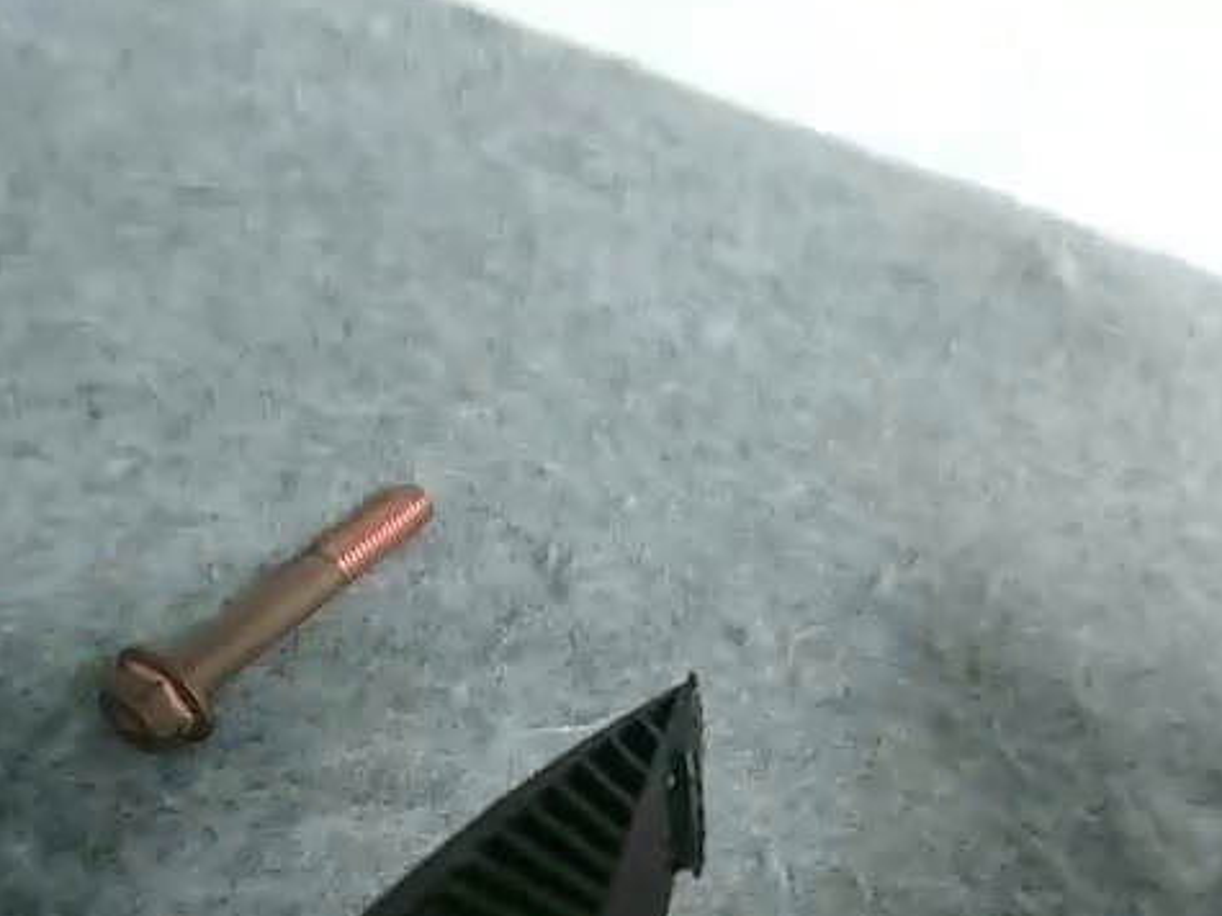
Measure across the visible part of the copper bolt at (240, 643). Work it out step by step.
Physical size: about 6.7 cm
Endpoints: (116, 722), (413, 536)
Apparent size = sqrt((413 - 116)^2 + (722 - 536)^2) = 350 px
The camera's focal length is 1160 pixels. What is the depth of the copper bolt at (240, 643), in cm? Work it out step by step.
Depth = focal length * physical size / apparent size = 1160 * 6.7 / 350 = 22.2 cm
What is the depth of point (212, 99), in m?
0.30
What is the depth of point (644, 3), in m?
0.37
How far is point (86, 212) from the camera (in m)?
0.27
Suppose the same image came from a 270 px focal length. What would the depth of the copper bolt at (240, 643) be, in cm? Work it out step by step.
Depth = focal length * physical size / apparent size = 270 * 6.7 / 350 = 5.2 cm
